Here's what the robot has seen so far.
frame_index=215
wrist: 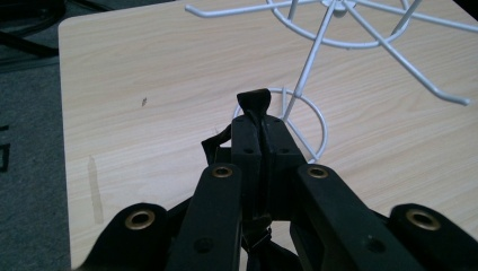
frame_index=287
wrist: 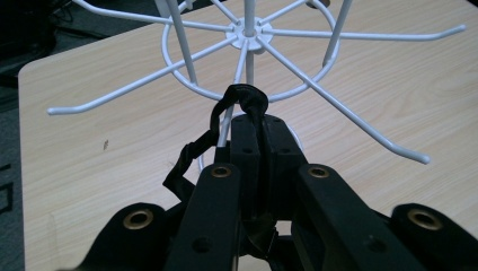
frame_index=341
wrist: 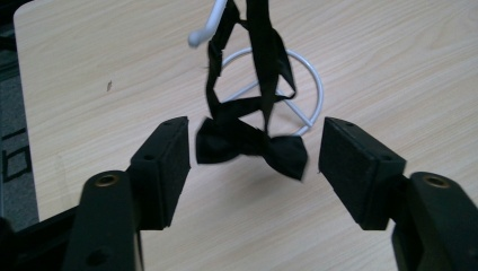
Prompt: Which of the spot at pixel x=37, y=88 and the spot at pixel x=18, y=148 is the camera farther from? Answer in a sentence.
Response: The spot at pixel x=18, y=148 lies farther out.

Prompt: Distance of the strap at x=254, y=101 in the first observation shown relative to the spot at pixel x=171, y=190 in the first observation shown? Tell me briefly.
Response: Roughly 8.8 in.

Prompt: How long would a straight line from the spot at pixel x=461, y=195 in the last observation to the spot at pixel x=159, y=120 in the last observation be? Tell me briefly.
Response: Roughly 11.1 in.

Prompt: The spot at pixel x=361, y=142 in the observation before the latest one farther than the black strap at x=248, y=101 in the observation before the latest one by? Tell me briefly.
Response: Just about 8.5 in.

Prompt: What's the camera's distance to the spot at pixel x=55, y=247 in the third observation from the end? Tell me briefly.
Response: About 32.9 in.

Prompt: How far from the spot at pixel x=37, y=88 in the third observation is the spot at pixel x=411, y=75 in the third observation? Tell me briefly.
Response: About 19.0 in apart.

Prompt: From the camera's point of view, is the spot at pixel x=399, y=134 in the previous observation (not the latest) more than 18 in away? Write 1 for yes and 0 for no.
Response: 0

